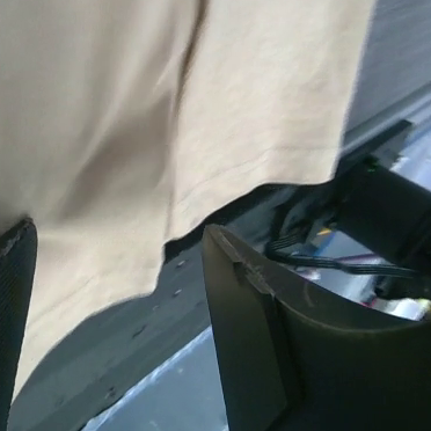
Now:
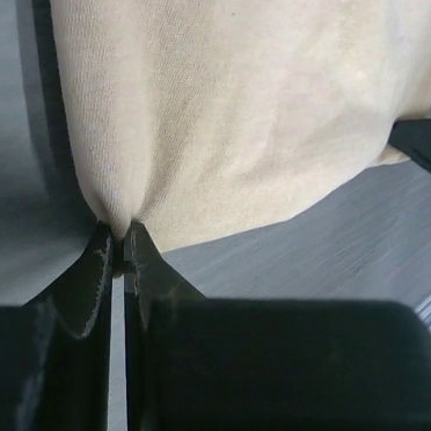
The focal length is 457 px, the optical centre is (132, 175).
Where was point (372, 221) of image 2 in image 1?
out of view
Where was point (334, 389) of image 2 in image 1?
on the gripper
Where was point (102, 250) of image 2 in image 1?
on the gripper
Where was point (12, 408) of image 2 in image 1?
on the gripper
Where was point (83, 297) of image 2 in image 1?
on the gripper
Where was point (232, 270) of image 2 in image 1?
out of view
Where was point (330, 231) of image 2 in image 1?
out of view
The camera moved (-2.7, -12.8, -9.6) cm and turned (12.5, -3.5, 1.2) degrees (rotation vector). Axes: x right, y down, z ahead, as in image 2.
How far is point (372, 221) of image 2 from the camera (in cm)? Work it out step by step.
Same point in image 1: out of view, so can't triangulate
Depth: about 30.9 cm
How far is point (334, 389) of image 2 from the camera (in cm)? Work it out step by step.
Same point in image 1: it moves with the camera, so can't triangulate
Depth: about 3.0 cm
